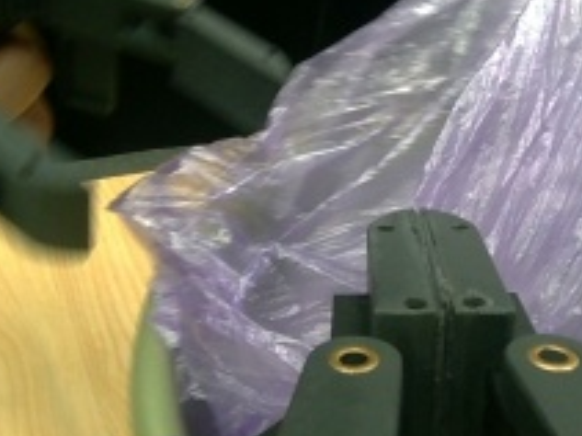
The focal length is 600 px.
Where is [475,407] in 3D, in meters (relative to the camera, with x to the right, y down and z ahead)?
(0.025, 0.025, 0.078)

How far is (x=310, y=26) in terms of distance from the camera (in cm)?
143.9

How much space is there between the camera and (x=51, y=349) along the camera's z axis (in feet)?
1.279

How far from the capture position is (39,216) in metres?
0.132

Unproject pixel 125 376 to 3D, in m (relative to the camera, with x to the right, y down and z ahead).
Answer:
(-0.098, 0.096, 0.377)

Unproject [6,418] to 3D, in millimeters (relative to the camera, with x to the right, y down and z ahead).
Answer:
(-153, 109, 348)

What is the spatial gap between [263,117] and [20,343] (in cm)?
28.0

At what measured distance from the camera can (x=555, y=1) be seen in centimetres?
15.4

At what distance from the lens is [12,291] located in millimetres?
429

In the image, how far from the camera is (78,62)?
205mm

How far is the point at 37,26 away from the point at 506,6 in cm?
14.5

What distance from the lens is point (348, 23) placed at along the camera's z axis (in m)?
1.457

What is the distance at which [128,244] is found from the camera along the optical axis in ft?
1.579

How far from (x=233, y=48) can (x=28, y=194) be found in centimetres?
7.8

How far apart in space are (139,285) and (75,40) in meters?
0.270

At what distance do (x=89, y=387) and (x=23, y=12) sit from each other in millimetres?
242

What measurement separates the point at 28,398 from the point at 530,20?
0.332 metres

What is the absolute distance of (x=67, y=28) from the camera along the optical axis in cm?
19.6
